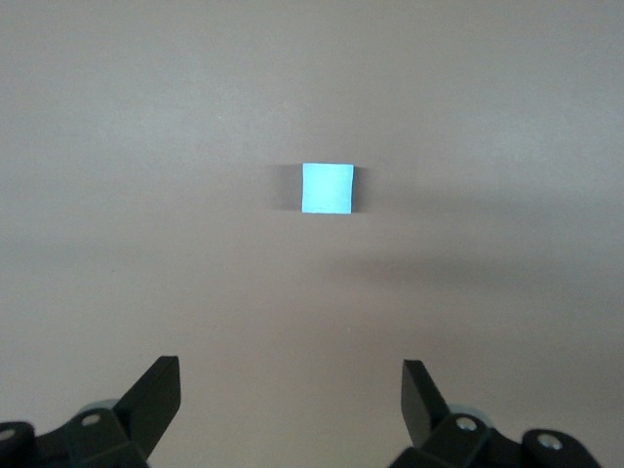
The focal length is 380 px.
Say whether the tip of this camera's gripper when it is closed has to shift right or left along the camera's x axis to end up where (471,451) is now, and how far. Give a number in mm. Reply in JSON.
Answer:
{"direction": "right", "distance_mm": 49}

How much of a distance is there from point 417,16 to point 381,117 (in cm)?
12.9

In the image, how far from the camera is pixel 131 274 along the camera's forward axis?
1.764 ft

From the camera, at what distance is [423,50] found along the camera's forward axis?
47.4cm

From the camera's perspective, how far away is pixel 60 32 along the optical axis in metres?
0.48

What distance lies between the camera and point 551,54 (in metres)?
0.47

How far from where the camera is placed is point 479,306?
0.54 metres

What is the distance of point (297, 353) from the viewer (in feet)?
1.82

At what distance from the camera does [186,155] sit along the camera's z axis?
0.51m

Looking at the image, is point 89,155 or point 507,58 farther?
point 89,155

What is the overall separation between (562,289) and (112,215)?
63.9cm

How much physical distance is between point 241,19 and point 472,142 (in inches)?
13.20

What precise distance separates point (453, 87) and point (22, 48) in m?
0.56

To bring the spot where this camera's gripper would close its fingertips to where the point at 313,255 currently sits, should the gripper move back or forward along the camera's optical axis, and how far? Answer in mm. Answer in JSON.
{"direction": "forward", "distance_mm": 363}

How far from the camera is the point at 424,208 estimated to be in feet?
1.68

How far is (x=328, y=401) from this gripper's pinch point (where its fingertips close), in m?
0.45

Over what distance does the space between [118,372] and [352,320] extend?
0.36 metres

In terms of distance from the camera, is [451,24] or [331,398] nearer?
[451,24]

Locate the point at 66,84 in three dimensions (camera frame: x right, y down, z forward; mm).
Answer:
(-325, -201, 490)

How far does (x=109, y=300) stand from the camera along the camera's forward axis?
54.6 cm

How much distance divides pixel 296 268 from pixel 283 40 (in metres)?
0.30

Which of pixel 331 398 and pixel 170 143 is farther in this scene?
pixel 331 398

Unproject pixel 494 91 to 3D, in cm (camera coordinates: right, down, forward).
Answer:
(23.1, -18.9, 48.2)

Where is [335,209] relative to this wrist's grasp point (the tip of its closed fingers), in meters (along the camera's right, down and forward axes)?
(0.035, -0.097, 0.291)

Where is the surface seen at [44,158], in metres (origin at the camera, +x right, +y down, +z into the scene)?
(-0.368, -0.108, 0.508)
